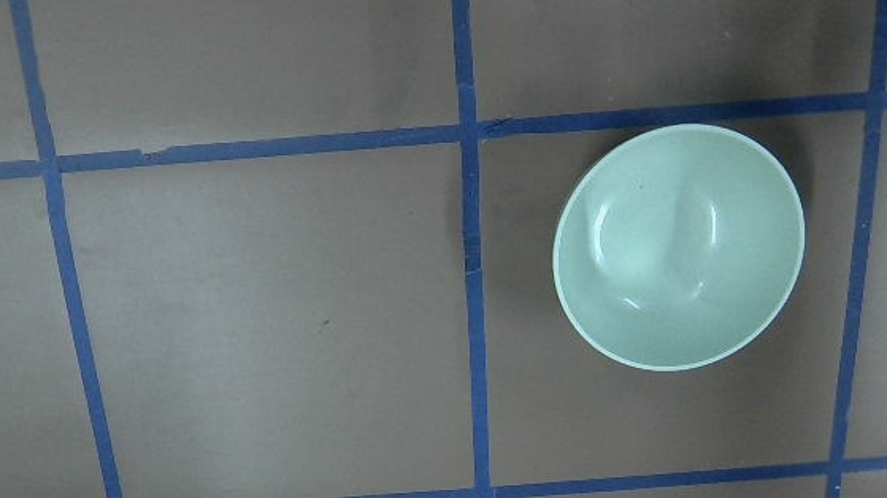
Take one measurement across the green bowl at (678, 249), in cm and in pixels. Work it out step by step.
Actual size ≈ 13.5 cm
Opposite edges: (587, 339), (771, 155)
Size in the image = √((771 − 587)² + (339 − 155)²) = 260 px
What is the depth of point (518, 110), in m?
0.425
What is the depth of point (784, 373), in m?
0.475
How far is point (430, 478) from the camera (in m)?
0.493
